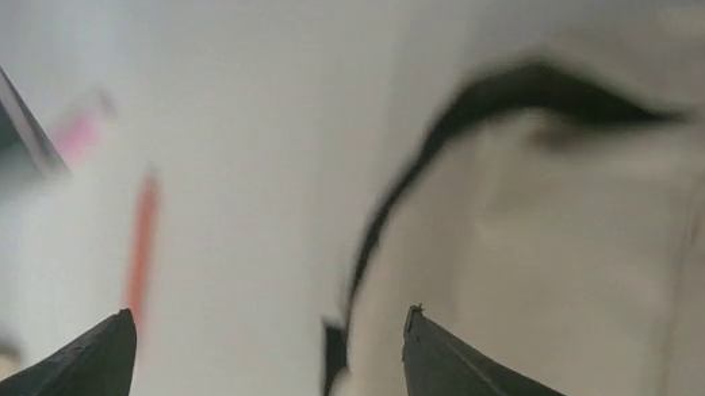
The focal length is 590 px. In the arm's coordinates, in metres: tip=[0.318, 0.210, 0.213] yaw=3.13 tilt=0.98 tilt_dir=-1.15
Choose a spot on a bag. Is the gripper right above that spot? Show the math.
Bag: pixel (575, 245)
Going straight down, the gripper lands at: (441, 282)
Offset right in the image: about 0.059 m
Offset up in the image: about 0.019 m
Image right, in the arm's axes = (cos(yaw), sin(yaw)) = (cos(3.13), sin(3.13)) = (-1.000, 0.012)
Image up, in the arm's axes = (-sin(yaw), cos(yaw)) = (-0.012, -1.000)
Move = offset right * image right + offset up * image up = 0.059 * (-1.000, 0.012) + 0.019 * (-0.012, -1.000) = (-0.059, -0.018) m
Target = tip + move = (0.318, 0.210) + (-0.059, -0.018) = (0.259, 0.192) m
Length of the move = sqrt((-0.059)^2 + (-0.018)^2) = 0.062 m
Lined up (within 0.02 m)? 0.062 >= 0.02, so no
